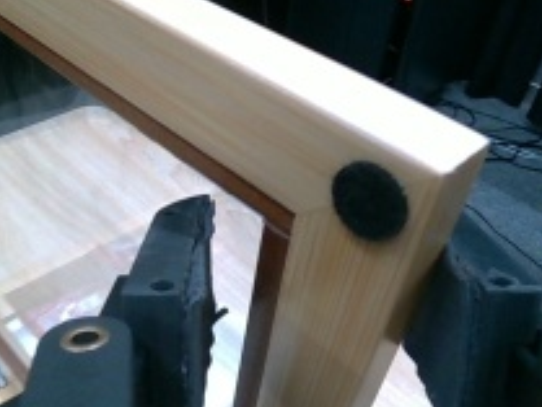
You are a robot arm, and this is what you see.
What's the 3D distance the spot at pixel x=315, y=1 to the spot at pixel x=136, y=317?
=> Approximately 5.0 feet.
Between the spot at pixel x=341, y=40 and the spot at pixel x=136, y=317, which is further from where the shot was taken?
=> The spot at pixel x=341, y=40.
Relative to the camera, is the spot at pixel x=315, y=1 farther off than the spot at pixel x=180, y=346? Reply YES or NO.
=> YES.
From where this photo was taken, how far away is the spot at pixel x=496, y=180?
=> Approximately 5.6 feet.
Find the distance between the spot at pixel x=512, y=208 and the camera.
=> Approximately 5.3 feet.
